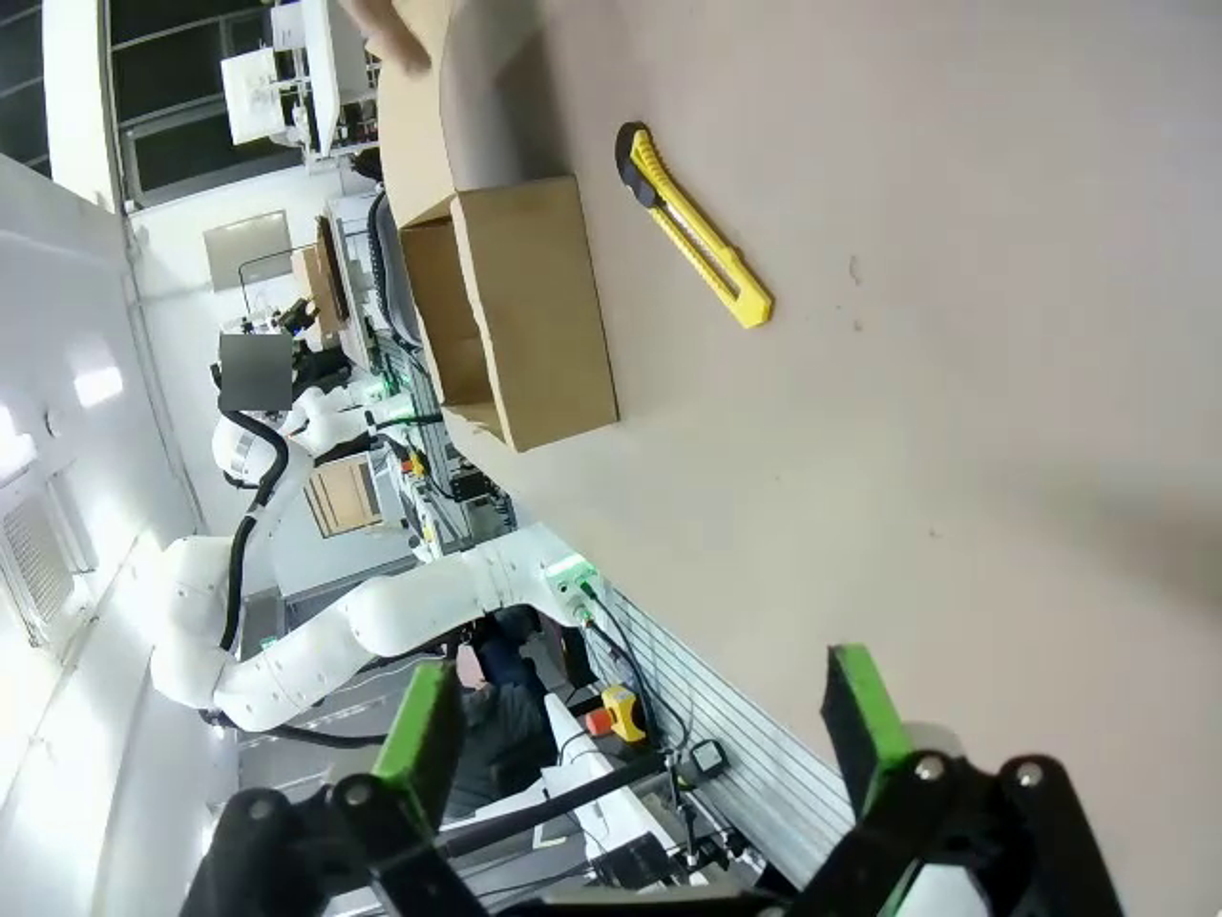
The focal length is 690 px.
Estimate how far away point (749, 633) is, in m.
0.43
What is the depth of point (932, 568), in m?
0.27
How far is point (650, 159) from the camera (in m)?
0.34
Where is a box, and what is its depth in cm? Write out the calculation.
Position in the image: (499, 256)
Edges: (484, 189), (532, 446)
Size in pixels = √((532 - 484)² + (446 - 189)²) = 261 px
Real size ≈ 17.9 cm
Distance = focal length · real size / size in pixels = 690 · 17.9 / 261 = 47.3 cm
